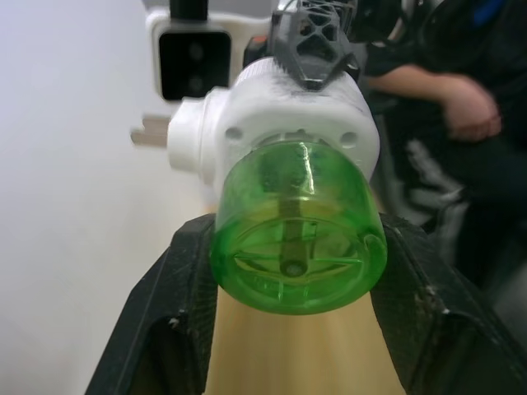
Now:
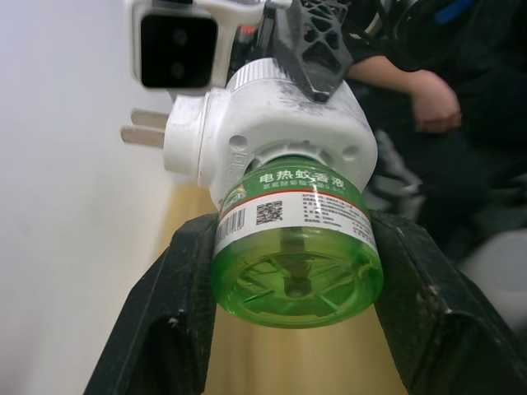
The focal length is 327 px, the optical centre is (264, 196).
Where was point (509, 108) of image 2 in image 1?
out of view
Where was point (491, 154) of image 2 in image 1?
out of view
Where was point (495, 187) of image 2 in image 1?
out of view
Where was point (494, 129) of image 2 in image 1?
out of view
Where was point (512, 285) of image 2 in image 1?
out of view
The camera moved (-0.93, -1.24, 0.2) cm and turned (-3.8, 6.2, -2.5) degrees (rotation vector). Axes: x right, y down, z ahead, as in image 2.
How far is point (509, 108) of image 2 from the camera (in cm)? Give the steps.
Same point in image 1: out of view, so can't triangulate
Estimated depth ≈ 84.1 cm
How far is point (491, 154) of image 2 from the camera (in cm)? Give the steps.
Same point in image 1: out of view, so can't triangulate
Estimated depth ≈ 87.9 cm
